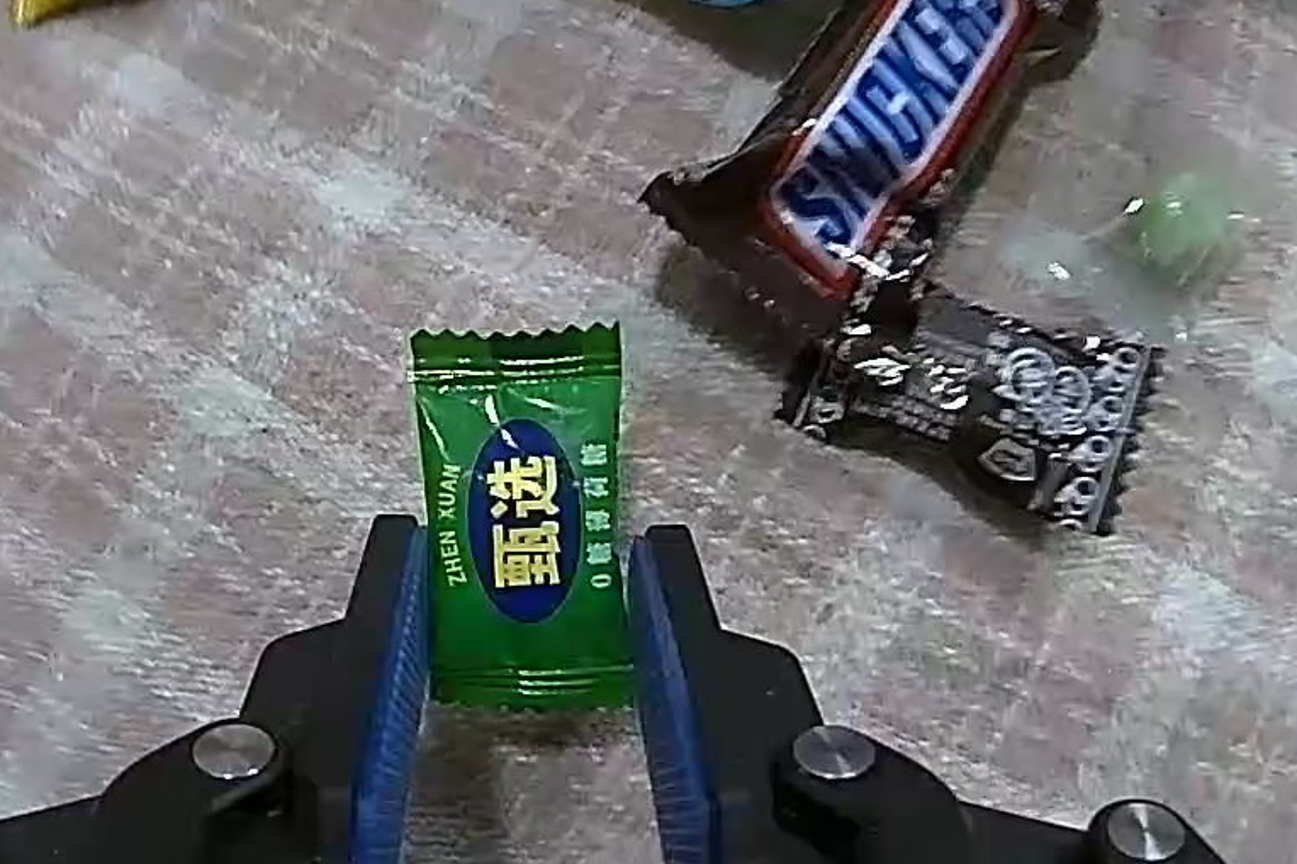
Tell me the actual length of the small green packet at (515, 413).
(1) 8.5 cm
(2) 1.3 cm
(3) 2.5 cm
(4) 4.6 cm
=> (4)
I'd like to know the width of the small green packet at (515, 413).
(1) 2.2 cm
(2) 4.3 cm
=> (1)
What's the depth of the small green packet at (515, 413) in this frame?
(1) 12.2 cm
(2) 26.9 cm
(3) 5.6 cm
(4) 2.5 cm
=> (1)
